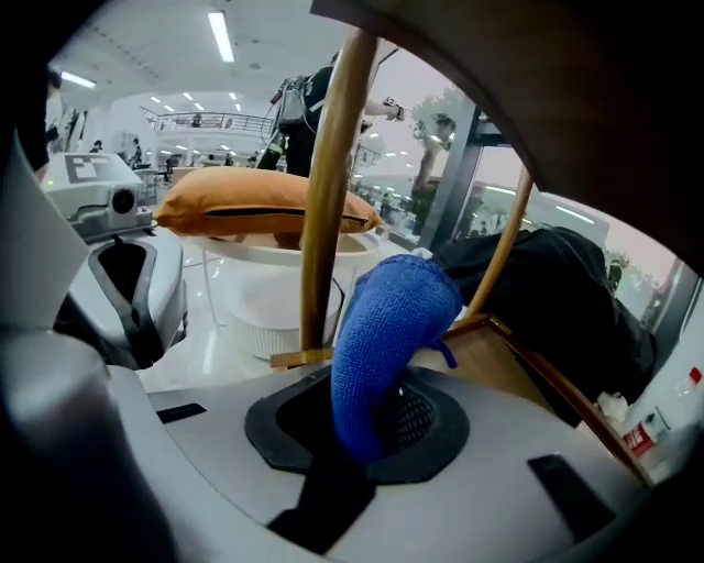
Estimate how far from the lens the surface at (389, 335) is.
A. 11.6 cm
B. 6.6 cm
B
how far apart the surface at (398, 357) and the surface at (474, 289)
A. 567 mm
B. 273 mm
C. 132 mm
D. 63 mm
B
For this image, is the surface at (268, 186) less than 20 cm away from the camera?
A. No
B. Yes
A
